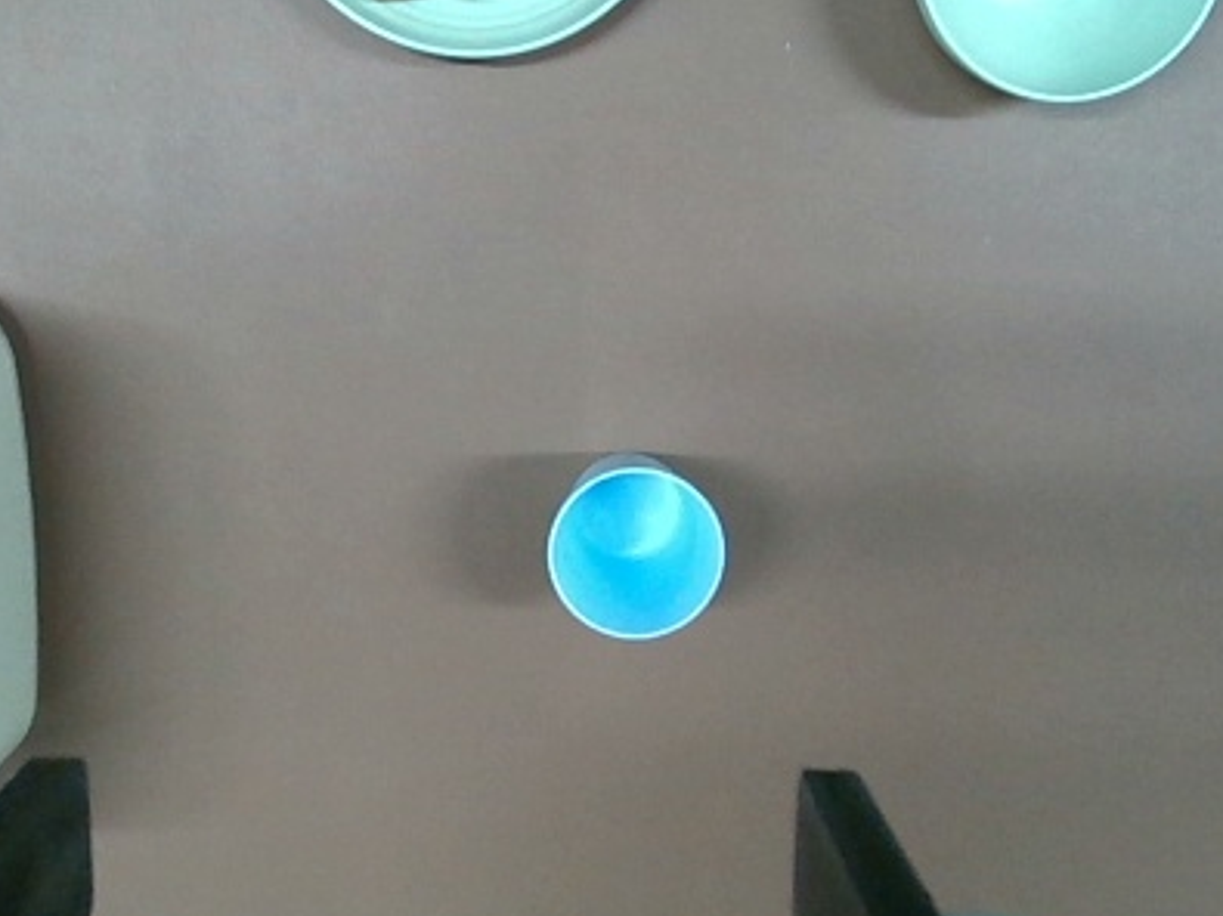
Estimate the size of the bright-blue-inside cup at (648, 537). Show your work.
True size ≈ 8.2 cm
Edge pixels: (573, 613), (696, 490)
Size in pixels = √((696 - 573)² + (613 - 490)²) = 174 px
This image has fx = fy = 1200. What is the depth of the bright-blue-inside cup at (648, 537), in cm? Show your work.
Distance from the camera = focal length · true size / size in pixels = 1200 · 8.2 / 174 = 56.6 cm
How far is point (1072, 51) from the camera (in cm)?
55.7
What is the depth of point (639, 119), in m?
0.580
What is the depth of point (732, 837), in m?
0.632
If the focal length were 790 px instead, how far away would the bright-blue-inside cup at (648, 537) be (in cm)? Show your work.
Distance from the camera = focal length · true size / size in pixels = 790 · 8.2 / 174 = 37.2 cm
